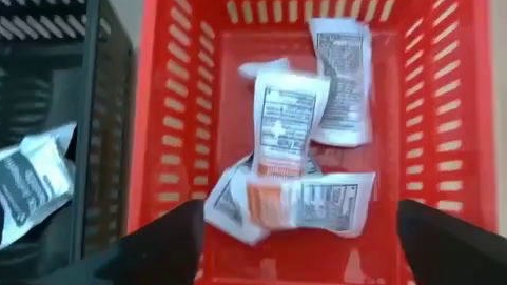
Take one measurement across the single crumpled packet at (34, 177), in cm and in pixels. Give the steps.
Physical span ≈ 4.1 cm
Edges: (22, 139), (47, 218)
Span in the image = √((47 − 22)² + (218 − 139)²) = 83 px
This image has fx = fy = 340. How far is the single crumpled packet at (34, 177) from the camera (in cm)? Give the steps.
Distance = focal length × physical span ÷ span in the image = 340 × 4.1 ÷ 83 = 16.8 cm
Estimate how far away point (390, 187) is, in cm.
15.8
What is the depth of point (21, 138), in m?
0.18
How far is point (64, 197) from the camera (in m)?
0.17
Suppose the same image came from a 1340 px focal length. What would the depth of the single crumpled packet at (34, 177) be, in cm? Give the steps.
Distance = focal length × physical span ÷ span in the image = 1340 × 4.1 ÷ 83 = 66.2 cm
